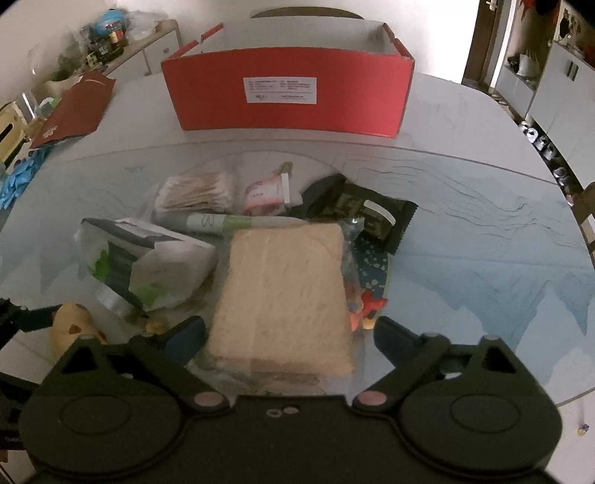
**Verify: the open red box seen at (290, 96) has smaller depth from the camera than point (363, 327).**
No

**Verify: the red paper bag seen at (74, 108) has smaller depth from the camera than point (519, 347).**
No

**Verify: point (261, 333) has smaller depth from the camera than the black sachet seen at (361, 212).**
Yes

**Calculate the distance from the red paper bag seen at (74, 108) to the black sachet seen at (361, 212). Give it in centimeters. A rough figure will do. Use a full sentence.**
Measured point to point, the red paper bag seen at (74, 108) and the black sachet seen at (361, 212) are 60 centimeters apart.

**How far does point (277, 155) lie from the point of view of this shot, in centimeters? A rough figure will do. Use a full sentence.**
The estimated depth of point (277, 155) from the camera is 29 centimeters.

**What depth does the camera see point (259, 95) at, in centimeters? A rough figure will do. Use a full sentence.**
Looking through the camera, point (259, 95) is about 27 centimeters away.

